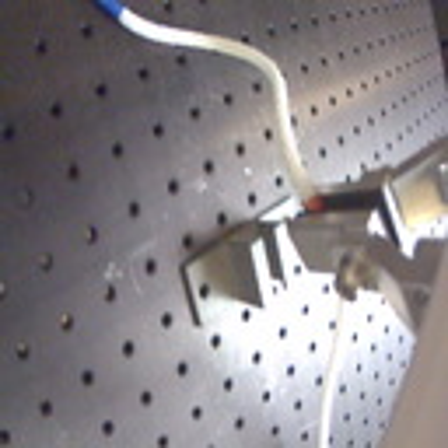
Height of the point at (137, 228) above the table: 0.0 centimetres
